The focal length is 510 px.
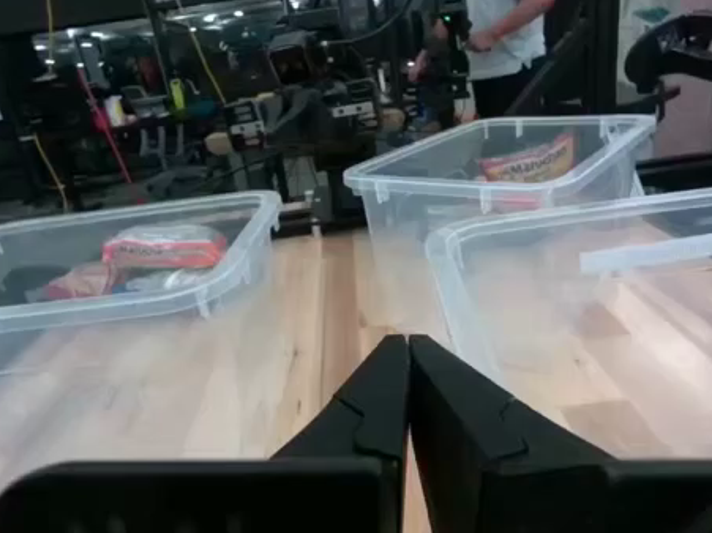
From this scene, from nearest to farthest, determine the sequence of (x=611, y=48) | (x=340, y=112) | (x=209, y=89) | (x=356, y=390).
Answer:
1. (x=356, y=390)
2. (x=340, y=112)
3. (x=611, y=48)
4. (x=209, y=89)

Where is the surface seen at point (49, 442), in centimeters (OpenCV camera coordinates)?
(-18.0, 10.4, 29.7)

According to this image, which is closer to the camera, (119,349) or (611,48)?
(119,349)

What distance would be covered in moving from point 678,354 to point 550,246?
19.2 cm

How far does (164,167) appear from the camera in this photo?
454.4 cm

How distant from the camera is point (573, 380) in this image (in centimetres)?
38.3

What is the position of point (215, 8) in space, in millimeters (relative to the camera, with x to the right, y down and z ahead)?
(-1166, -2140, 4222)

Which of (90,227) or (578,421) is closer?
(578,421)

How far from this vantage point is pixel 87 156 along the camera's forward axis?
171.60 inches

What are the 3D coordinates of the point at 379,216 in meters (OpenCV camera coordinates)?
(0.020, -0.041, 0.428)

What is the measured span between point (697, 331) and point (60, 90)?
4801mm

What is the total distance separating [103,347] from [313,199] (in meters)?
0.62

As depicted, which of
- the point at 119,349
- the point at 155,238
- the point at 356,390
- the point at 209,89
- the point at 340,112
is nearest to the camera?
the point at 356,390

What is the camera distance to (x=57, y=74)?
4110 millimetres

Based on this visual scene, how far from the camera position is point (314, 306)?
55.8 cm

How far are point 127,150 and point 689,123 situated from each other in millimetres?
4203

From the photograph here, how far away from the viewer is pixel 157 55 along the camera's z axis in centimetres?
419.3

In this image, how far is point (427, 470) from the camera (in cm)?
8.6

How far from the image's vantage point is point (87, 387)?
28.1 cm

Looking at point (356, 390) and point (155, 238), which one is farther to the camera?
point (155, 238)

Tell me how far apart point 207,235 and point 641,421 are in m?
0.35

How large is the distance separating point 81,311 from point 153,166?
4.69 m

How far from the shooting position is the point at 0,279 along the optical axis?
1.394 feet
